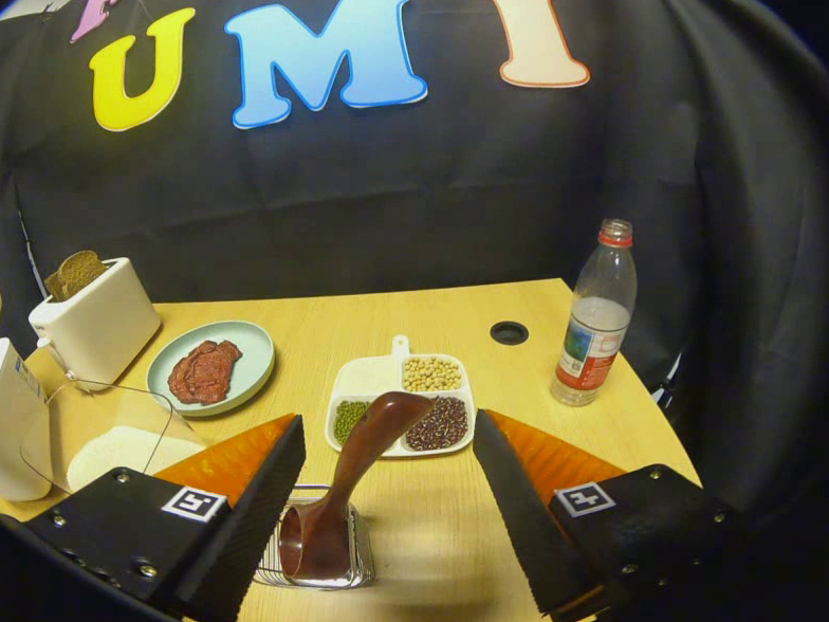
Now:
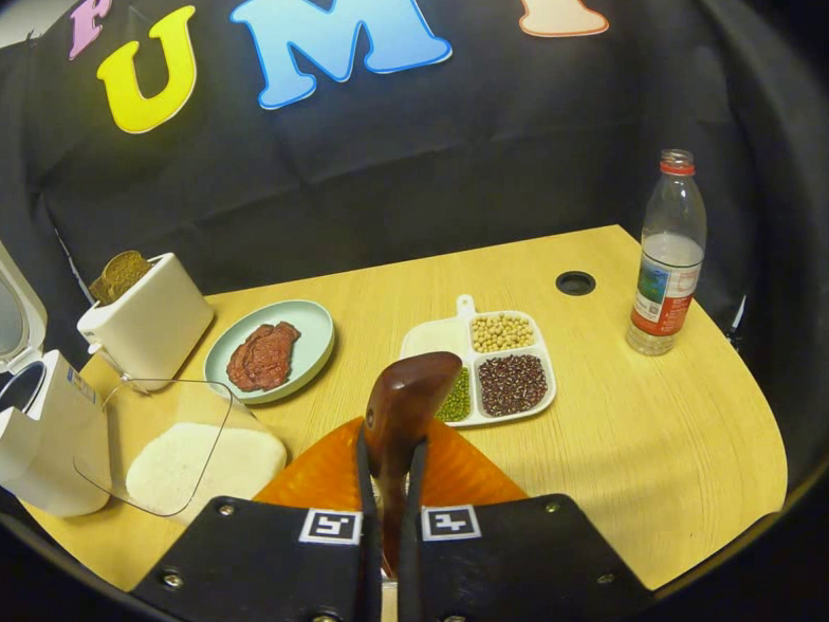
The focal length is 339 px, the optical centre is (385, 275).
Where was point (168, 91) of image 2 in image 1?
[150, 93]
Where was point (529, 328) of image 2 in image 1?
[458, 372]
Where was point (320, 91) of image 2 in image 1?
[293, 117]
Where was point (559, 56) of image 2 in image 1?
[533, 106]
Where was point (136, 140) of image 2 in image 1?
[111, 137]
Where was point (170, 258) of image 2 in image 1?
[125, 263]
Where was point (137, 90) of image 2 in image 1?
[122, 87]
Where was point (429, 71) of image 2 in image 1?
[402, 110]
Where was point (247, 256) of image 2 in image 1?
[199, 269]
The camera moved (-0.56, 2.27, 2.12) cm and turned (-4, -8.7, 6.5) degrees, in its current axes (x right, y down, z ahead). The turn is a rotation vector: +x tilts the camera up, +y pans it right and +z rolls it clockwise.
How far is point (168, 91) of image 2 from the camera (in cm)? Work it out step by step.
Match in image 1: (150, 93)
Lens distortion: too large to triangulate
Depth: about 46.1 cm
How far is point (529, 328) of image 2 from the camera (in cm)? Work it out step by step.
Match in image 1: (458, 372)
Lens distortion: too large to triangulate
Depth: about 34.0 cm
